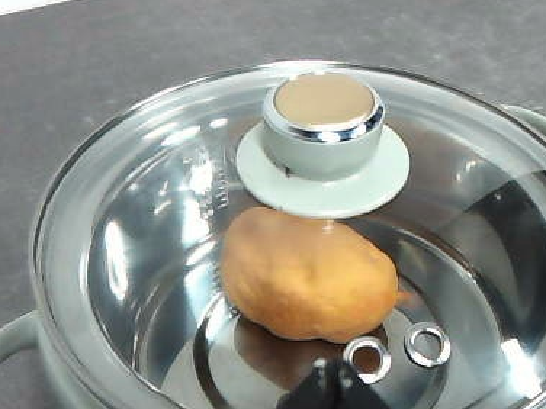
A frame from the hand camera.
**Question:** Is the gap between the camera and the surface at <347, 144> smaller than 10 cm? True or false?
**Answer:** False.

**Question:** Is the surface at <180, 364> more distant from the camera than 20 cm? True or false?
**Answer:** True.

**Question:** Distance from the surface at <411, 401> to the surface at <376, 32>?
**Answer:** Estimated: 46.9 cm.

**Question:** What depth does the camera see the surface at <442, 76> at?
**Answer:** The depth is 61.0 cm.

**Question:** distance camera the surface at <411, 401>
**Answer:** It's roughly 28.5 cm from the lens.

